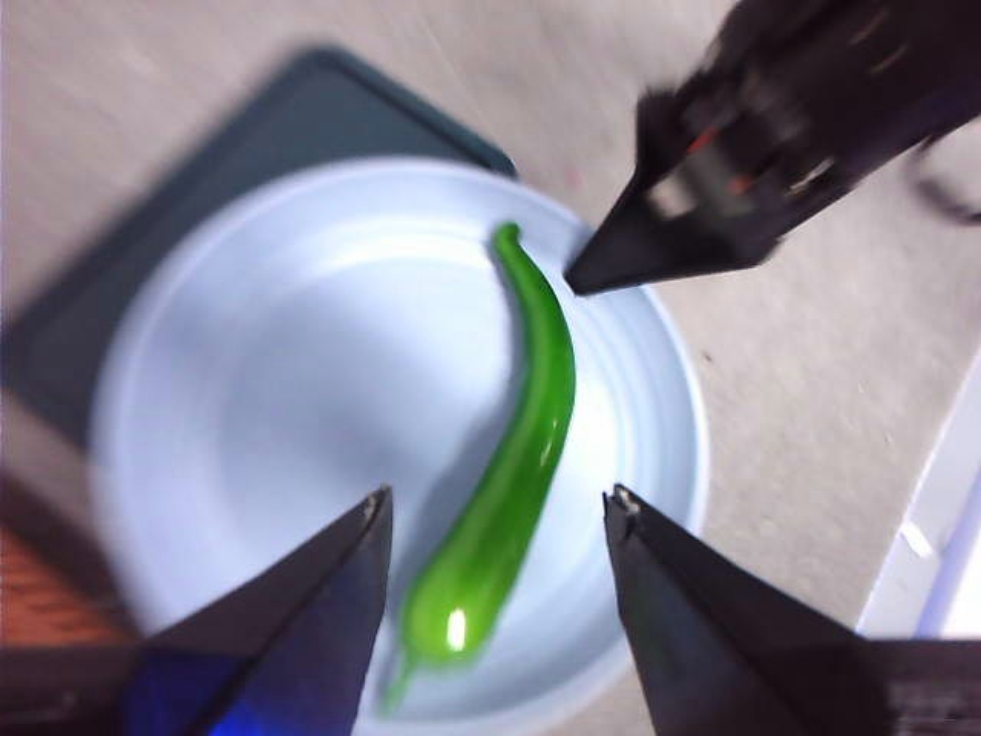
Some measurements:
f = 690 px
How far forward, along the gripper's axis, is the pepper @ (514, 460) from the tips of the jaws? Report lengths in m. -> 0.116 m.
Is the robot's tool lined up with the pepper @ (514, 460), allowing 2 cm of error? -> No.
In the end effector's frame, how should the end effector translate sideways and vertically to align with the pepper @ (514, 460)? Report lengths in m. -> 0.005 m right, then 0.051 m down.
